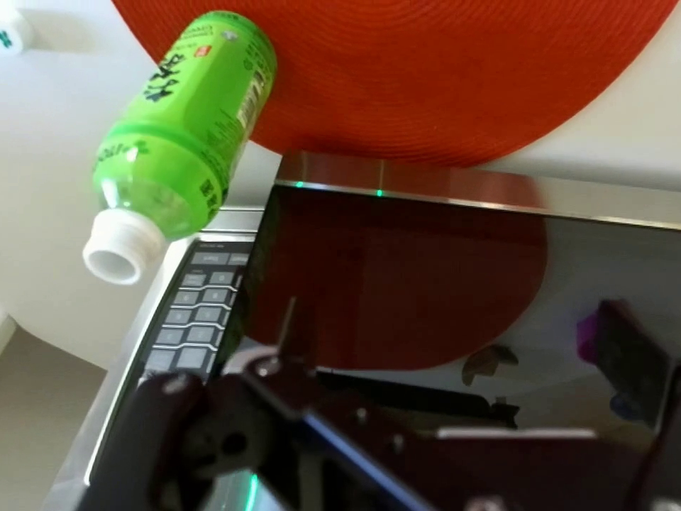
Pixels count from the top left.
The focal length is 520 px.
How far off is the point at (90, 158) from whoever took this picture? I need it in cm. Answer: approximately 47.6 centimeters
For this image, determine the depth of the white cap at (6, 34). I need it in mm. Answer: approximately 391 millimeters
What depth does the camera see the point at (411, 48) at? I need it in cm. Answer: approximately 36.1 centimeters
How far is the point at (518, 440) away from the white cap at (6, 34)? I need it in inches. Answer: approximately 17.7 inches
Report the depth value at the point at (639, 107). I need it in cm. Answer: approximately 37.0 centimeters
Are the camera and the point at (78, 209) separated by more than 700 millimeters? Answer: no
